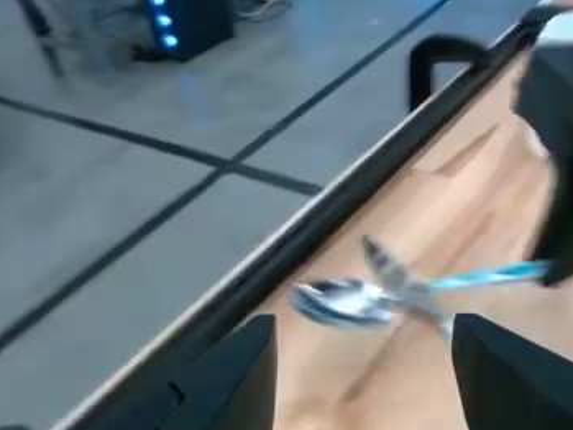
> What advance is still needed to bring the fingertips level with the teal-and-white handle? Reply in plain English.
I'd say 20.0 cm.
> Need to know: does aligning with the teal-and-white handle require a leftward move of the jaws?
No
